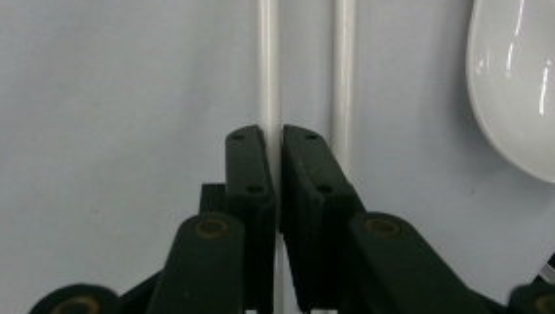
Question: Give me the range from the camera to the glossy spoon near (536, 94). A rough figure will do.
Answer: 14 centimeters.

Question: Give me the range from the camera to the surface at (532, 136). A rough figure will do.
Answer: 13 centimeters.

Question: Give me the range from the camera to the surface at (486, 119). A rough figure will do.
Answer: 13 centimeters.

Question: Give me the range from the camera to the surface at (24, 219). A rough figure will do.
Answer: 13 centimeters.

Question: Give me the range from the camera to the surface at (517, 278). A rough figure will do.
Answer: 15 centimeters.

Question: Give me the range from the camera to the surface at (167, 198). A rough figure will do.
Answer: 13 centimeters.

